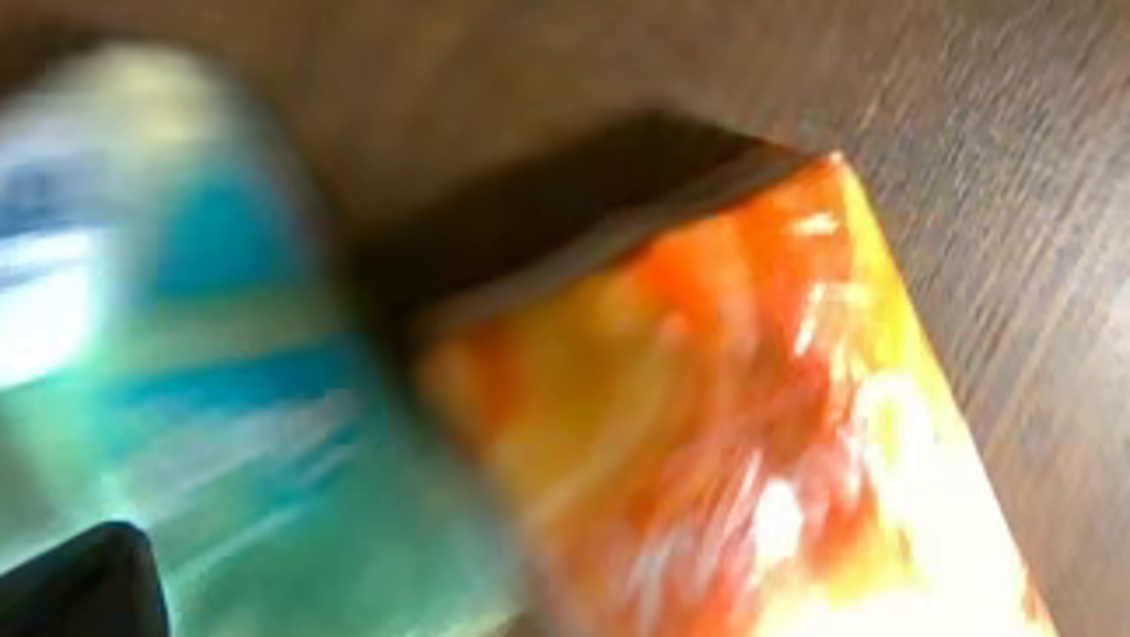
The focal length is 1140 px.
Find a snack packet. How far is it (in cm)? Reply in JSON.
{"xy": [690, 390], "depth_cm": 12.5}
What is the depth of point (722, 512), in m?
0.126
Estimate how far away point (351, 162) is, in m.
0.136
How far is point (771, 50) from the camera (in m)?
0.142
